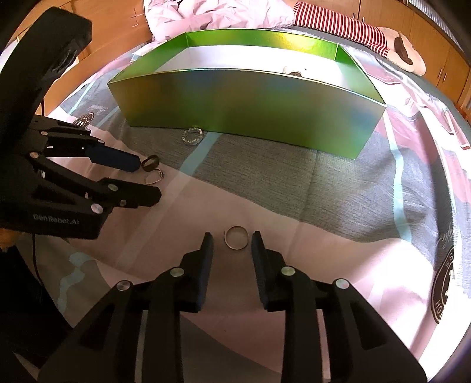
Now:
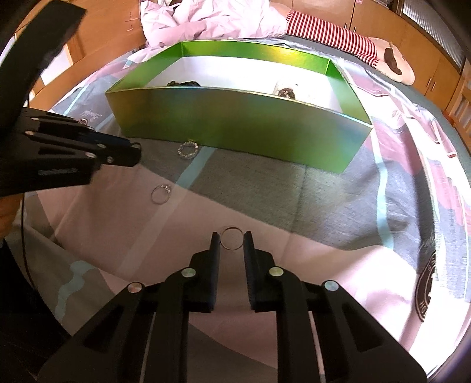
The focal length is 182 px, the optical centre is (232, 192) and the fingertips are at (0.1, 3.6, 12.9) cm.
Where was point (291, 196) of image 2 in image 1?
[301, 182]
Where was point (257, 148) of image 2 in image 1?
[264, 133]
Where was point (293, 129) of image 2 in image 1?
[302, 111]
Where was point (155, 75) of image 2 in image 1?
[160, 65]
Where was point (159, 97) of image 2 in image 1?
[162, 82]
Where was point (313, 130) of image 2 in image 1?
[323, 111]
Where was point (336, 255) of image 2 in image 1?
[350, 248]
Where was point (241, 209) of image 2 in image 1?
[246, 196]
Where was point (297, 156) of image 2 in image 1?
[308, 140]
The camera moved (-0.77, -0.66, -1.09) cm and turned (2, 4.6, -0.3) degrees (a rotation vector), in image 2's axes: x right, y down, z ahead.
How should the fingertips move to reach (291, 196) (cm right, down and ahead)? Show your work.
Same point in image 1: (301, 182)
Lens distortion: small
Without the rotation = (301, 182) rotated by (-2, -4.6, 0.3) degrees = (285, 189)
Shift in y = 189 - 196 = -7 px, too small to triangulate
Depth by eye ≈ 16.1 cm
Right of the camera ≈ 5.4 cm
Down from the camera ≈ 0.4 cm
From the fingertips = (right, down, depth) - fingertips = (5.4, 0.4, 16.1) - (0.1, 3.6, 12.9) = (5.3, -3.2, 3.2) cm
Is that point where the fingertips would close? no
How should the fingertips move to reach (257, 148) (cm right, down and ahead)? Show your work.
Same point in image 1: (264, 133)
Lens distortion: small
Without the rotation = (264, 133) rotated by (-2, -4.6, 0.3) degrees = (249, 141)
Shift in x = 249 - 257 = -8 px, too small to triangulate
Depth by eye ≈ 17.6 cm
Right of the camera = (x - centre x) * depth / focal length = (257 - 232) * 17.6 / 182 = 2.4 cm
Down from the camera = (y - centre y) * depth / focal length = (148 - 192) * 17.6 / 182 = -4.3 cm
From the fingertips = (right, down, depth) - fingertips = (2.4, -4.3, 17.6) - (0.1, 3.6, 12.9) = (2.3, -7.9, 4.7) cm
Is that point where the fingertips would close? no
